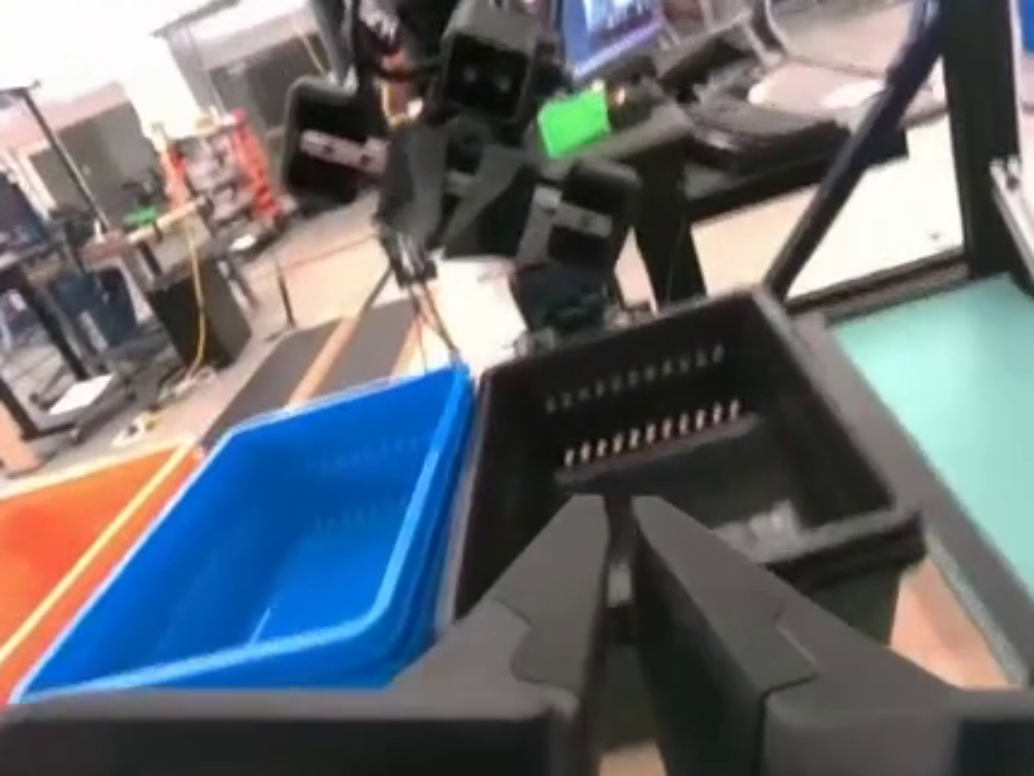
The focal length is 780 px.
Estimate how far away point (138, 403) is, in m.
3.900
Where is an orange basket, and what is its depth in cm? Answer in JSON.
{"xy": [34, 543], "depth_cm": 37.8}
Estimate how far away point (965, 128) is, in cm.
62.5
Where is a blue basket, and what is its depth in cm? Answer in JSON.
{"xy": [268, 591], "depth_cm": 31.4}
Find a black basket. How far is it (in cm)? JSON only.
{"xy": [680, 410], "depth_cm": 33.1}
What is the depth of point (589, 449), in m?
0.333
